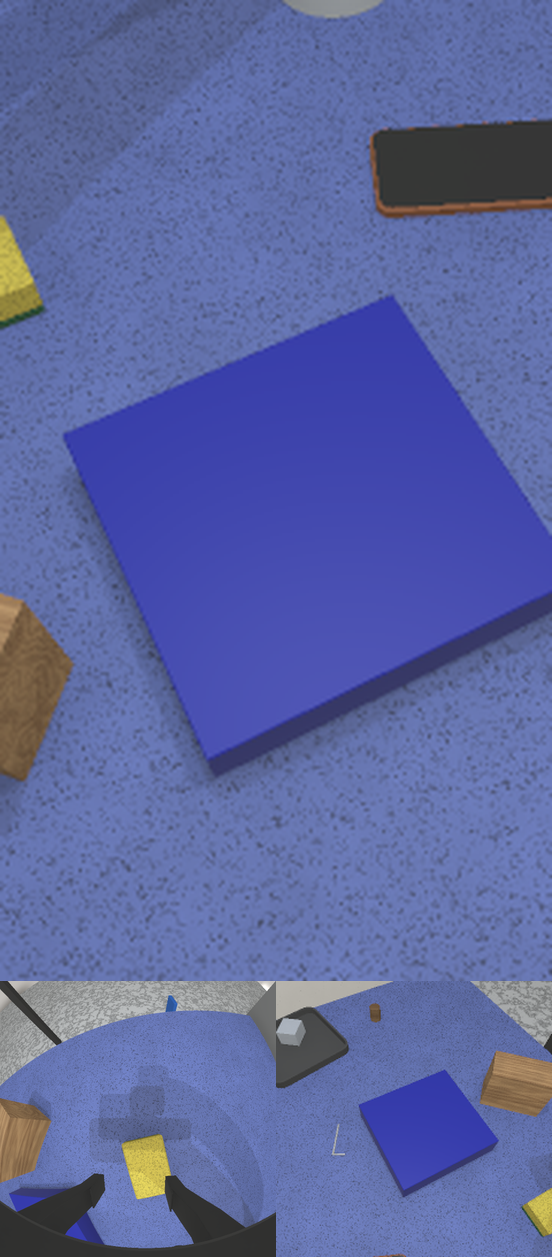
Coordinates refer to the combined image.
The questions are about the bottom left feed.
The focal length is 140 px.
Now find how far the block at (14, 1138) is from the sponge at (146, 1165). Use mm.
198 millimetres

Can you tell me whether the sponge at (146, 1165) or the spot at (112, 1071) is closer to the camera?
the sponge at (146, 1165)

Given the spot at (237, 1169) and the block at (14, 1138), return the one farther from the camera.
the spot at (237, 1169)

please estimate depth for the spot at (214, 988)
Use mm.
1192 millimetres

